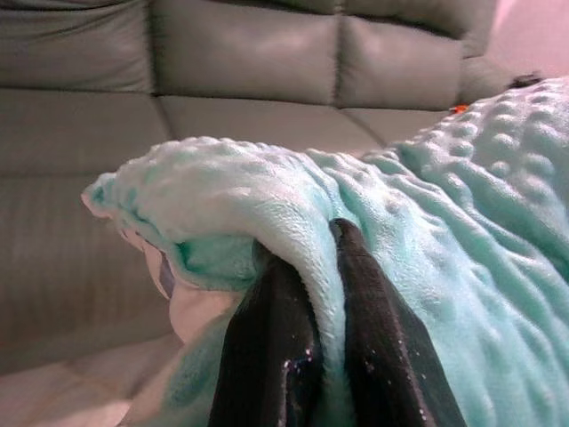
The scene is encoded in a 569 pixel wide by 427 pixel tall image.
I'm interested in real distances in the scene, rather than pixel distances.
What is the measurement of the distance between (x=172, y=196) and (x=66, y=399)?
936 mm

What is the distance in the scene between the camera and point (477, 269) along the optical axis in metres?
0.121

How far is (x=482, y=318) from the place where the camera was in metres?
0.103

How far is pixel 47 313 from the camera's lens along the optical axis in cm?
51.3

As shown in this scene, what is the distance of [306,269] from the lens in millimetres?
66

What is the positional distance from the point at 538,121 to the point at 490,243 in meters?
0.086

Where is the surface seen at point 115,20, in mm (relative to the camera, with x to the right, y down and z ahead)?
(-416, -459, 861)

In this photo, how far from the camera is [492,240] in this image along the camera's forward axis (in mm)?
131

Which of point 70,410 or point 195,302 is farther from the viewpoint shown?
point 70,410

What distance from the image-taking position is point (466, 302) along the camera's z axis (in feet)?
0.342

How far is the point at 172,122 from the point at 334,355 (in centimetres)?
87.4

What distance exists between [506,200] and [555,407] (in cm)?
7.6

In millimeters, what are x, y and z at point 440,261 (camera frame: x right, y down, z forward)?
(47, 15, 113)

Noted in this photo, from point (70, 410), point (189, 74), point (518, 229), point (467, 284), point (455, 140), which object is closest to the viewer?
point (467, 284)

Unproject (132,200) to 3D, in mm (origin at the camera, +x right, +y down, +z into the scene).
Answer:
(-59, -5, 136)

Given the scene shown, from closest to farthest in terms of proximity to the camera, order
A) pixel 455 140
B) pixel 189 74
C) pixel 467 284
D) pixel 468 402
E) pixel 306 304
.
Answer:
1. pixel 306 304
2. pixel 468 402
3. pixel 467 284
4. pixel 455 140
5. pixel 189 74

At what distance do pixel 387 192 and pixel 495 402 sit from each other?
0.242 ft

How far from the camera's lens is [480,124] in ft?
0.622

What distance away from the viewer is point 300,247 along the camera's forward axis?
0.069 meters

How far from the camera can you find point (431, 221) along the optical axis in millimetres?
132

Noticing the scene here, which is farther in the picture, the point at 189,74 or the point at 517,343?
the point at 189,74

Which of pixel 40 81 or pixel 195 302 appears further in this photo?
pixel 40 81

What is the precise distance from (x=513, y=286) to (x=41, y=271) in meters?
0.554
